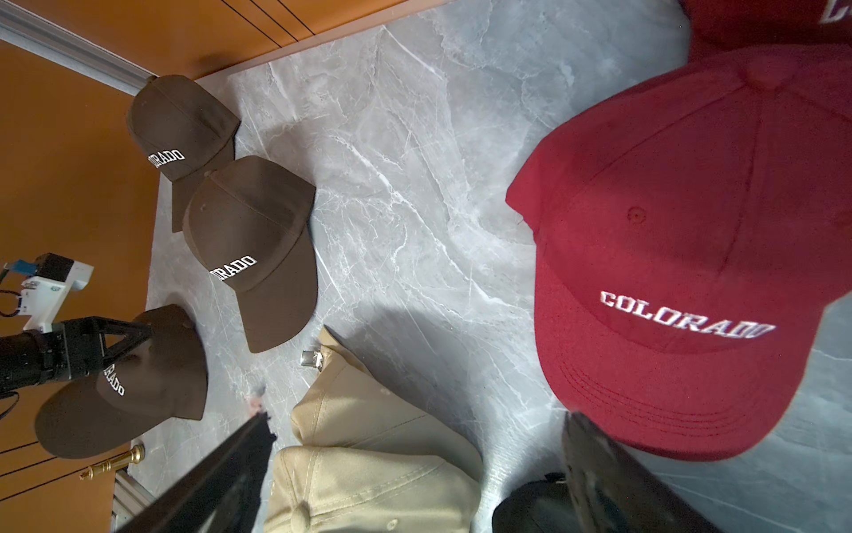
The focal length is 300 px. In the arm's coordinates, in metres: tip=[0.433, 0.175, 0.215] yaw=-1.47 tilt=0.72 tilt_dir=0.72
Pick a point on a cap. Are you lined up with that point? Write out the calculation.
Cap: at (681, 198)
Where the gripper would land if it went straight down: (517, 342)
Offset right in the picture ≈ 0.094 m
Offset up in the picture ≈ 0.083 m
Picture right, in the arm's axes = (cos(yaw), sin(yaw)) = (cos(-1.47), sin(-1.47)) = (0.101, -0.995)
Picture up, in the arm's axes = (-sin(yaw), cos(yaw)) = (0.995, 0.101)
Move = offset right · picture right + offset up · picture up = 0.094 · (0.101, -0.995) + 0.083 · (0.995, 0.101) = (0.092, -0.085) m
New position = tip + move = (0.433, 0.175) + (0.092, -0.085) = (0.525, 0.090) m
Distance to move = √(0.092² + (-0.085)²) = 0.125 m
Lined up (within 0.02 m)? 0.125 ≥ 0.02, so no
